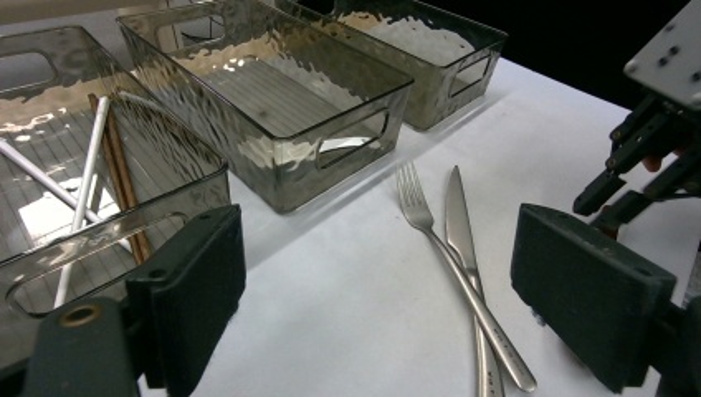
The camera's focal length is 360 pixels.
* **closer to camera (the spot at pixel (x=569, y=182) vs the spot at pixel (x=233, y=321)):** spot at pixel (x=233, y=321)
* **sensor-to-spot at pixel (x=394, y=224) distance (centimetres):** 30
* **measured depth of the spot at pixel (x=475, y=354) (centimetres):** 23
